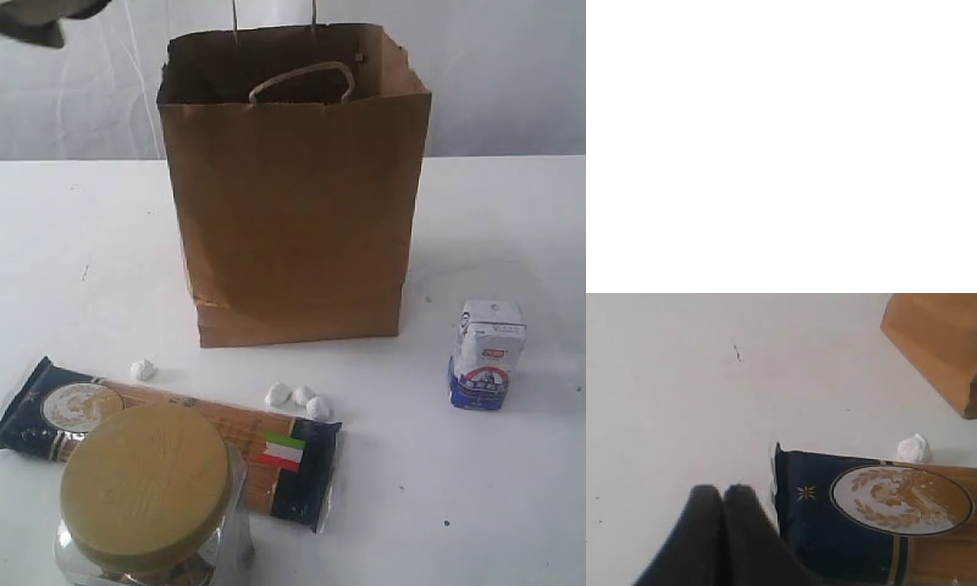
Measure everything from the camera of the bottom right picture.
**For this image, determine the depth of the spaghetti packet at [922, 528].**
Depth: 30.9 centimeters.

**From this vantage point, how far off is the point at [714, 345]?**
Depth: 50.7 centimeters.

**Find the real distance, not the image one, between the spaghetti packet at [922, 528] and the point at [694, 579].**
About 24.3 centimeters apart.

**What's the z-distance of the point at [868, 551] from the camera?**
Maybe 29.9 centimeters.

